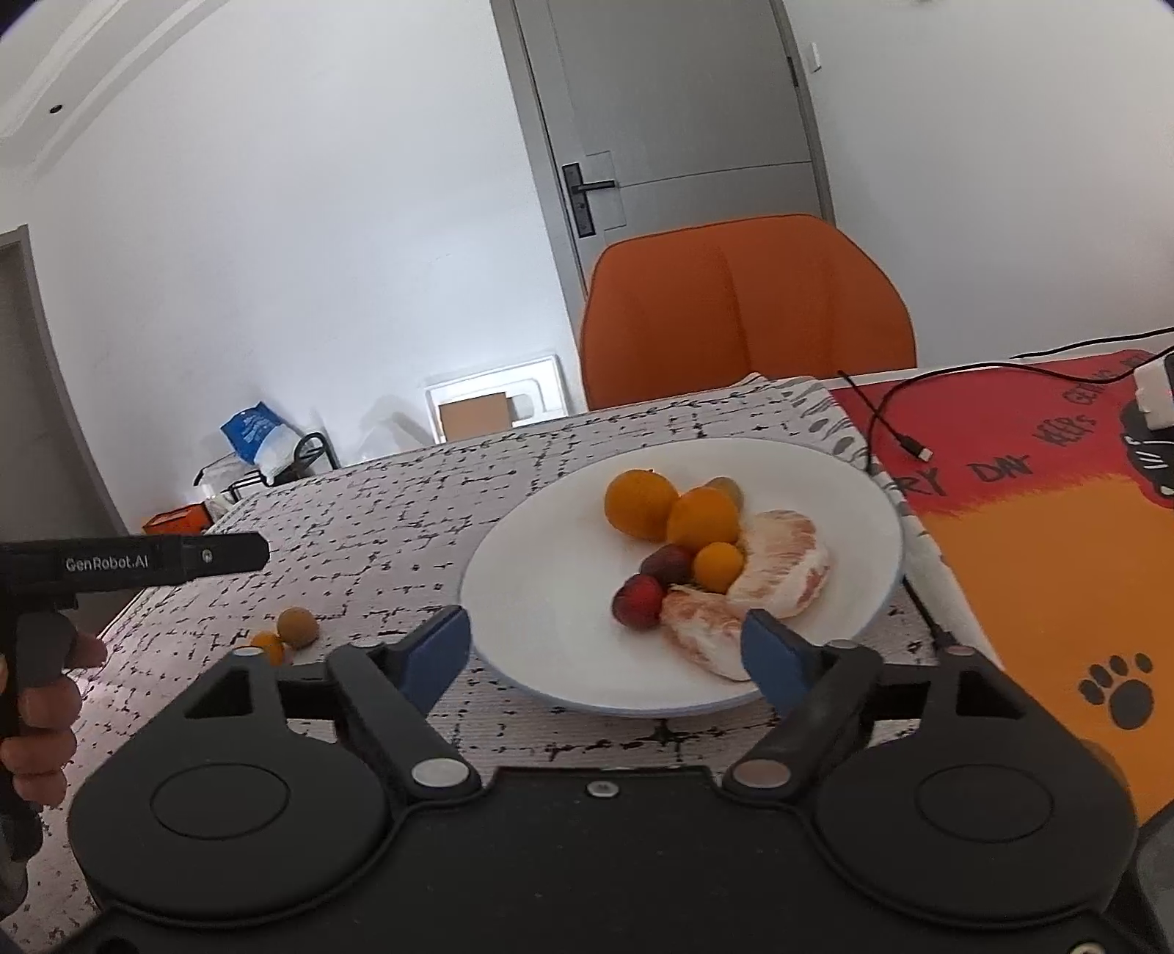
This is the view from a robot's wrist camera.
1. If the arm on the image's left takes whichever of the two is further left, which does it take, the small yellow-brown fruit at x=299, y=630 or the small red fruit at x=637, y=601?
The small yellow-brown fruit
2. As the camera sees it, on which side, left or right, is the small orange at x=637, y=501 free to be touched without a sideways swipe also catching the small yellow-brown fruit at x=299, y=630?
Right
